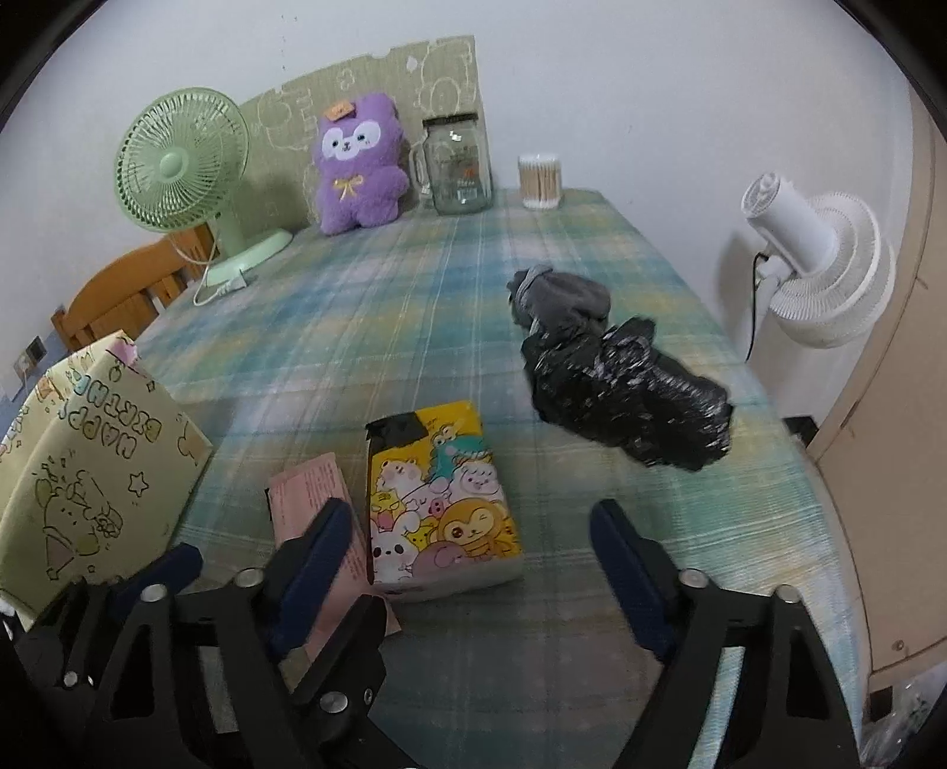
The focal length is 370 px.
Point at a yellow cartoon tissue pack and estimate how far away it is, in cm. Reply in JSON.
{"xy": [441, 503], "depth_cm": 12.3}
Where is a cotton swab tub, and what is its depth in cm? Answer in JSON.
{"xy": [540, 181], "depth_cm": 39.1}
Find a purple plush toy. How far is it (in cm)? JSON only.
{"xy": [358, 163], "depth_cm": 39.6}
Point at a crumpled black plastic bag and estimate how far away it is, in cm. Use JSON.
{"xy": [631, 403], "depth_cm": 14.0}
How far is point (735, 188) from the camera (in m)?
0.43
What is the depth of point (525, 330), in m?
0.23
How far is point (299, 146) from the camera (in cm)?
44.2
